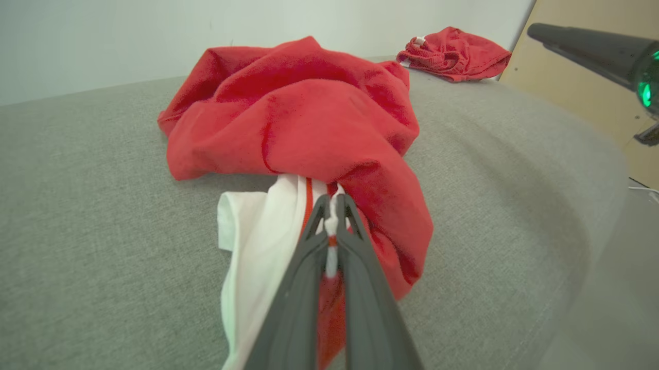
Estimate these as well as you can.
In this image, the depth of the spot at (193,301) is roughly 12.1 cm.
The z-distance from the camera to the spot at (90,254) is 12.8 cm.
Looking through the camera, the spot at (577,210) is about 20.7 cm away.
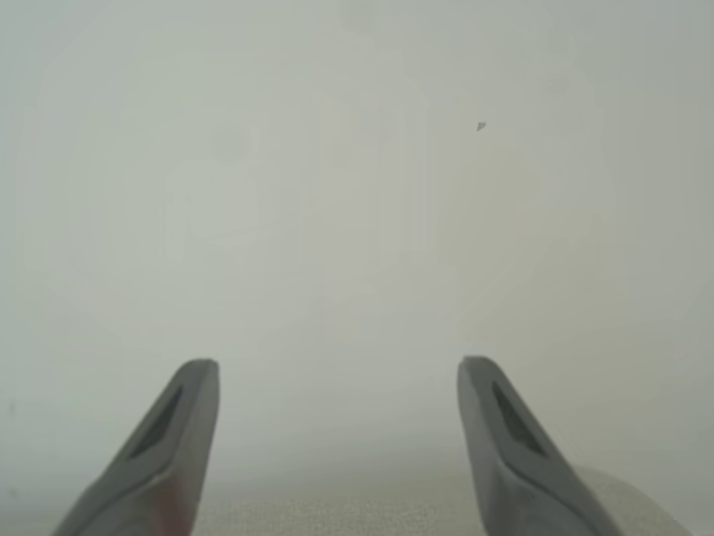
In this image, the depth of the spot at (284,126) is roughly 42.4 cm.
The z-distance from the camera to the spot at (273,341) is 50.2 cm.
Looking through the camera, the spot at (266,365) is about 51.1 cm away.
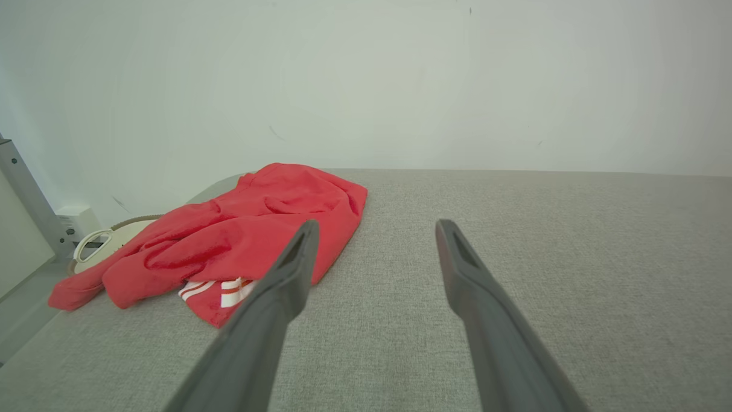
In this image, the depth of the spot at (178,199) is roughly 70.8 cm.
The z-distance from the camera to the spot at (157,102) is 60.8 cm.
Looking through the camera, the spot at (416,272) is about 24.8 cm away.
